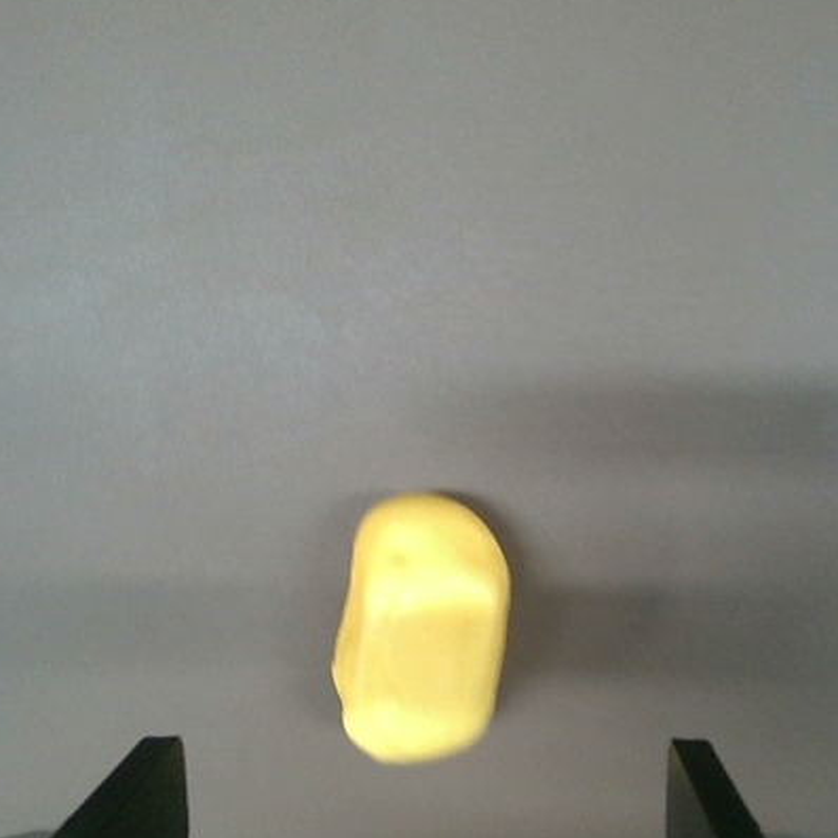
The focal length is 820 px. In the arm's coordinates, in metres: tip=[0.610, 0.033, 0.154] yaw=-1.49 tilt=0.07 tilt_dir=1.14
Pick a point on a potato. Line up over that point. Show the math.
Potato: pixel (421, 655)
Spot straight below the gripper: (467, 663)
Gap right in the image: about -0.015 m
Gap up in the image: about 0.004 m
Image right, in the arm's axes = (cos(yaw), sin(yaw)) = (cos(-1.49), sin(-1.49)) = (0.081, -0.997)
Image up, in the arm's axes = (-sin(yaw), cos(yaw)) = (0.997, 0.081)
Move = gap right * image right + gap up * image up = -0.015 * (0.081, -0.997) + 0.004 * (0.997, 0.081) = (0.003, 0.015) m
Target = tip + move = (0.610, 0.033) + (0.003, 0.015) = (0.613, 0.048) m
Distance to move = sqrt(0.003^2 + 0.015^2) = 0.015 m
Lined up to begin with (within 0.02 m)? 0.015 < 0.02, so yes
